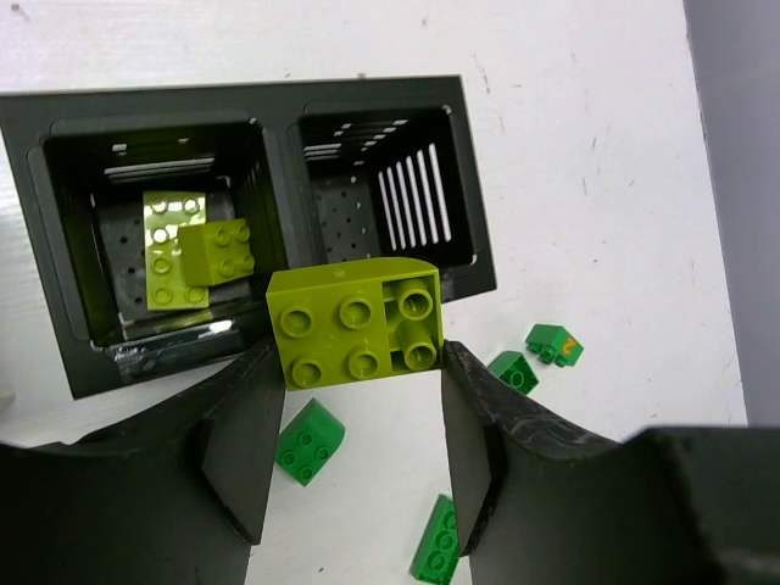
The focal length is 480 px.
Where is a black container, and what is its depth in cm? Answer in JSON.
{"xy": [339, 171], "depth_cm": 31.7}
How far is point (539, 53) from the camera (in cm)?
41.7
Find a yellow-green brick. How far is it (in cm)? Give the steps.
Position in the image: (215, 246)
Opposite edges: (211, 222), (221, 283)
Size in pixels = sqrt((221 - 211)^2 + (283 - 222)^2) = 62 px
Actual size: about 3.2 cm
Distance from the camera = focal length * actual size / size in pixels = 480 * 3.2 / 62 = 24.8 cm
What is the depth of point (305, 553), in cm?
33.5
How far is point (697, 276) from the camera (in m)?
0.508
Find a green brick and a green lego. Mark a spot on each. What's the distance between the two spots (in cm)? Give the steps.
Green brick: at (510, 366), depth: about 37.8 cm
Green lego: at (361, 319), depth: about 13.3 cm
Offset across the image: about 11.8 cm
Depth offset = 37.8 - 13.3 = 24.5 cm
Straight-line distance = sqrt(offset across the image^2 + depth offset^2) = sqrt(11.8^2 + 24.5^2) = 27.2 cm
